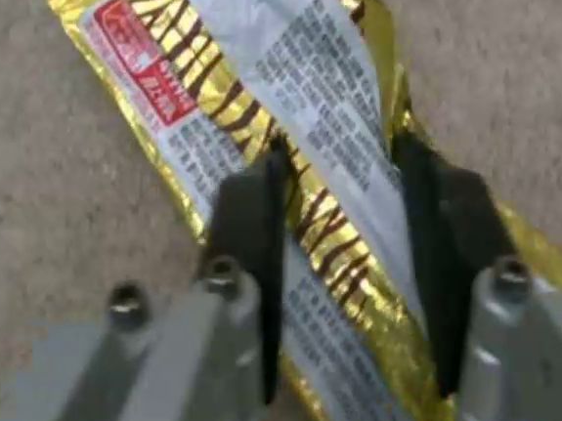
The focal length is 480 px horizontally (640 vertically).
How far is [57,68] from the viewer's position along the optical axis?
140 mm

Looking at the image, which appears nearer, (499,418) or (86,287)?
(499,418)

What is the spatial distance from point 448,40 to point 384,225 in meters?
0.052

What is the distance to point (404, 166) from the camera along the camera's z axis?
11.8 cm

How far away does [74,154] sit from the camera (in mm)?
134

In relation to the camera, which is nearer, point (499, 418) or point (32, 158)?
point (499, 418)

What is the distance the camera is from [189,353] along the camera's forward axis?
69mm

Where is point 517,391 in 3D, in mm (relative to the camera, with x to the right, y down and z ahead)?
(41, 23, 81)

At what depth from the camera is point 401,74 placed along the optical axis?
12.7 centimetres

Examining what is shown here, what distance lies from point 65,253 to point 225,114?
0.166ft

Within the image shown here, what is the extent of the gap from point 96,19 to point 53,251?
0.165 ft

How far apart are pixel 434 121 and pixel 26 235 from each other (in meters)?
0.114

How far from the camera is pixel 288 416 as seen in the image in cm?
12.3

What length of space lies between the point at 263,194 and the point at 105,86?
61 mm

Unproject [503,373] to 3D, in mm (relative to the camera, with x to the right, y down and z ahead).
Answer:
(39, 21, 83)

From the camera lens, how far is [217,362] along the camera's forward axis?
76 millimetres

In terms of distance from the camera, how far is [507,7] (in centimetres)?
14.2

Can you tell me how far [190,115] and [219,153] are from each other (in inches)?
0.46

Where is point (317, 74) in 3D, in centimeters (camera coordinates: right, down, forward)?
(1.0, -2.8, 13.0)

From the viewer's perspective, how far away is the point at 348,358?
121 mm
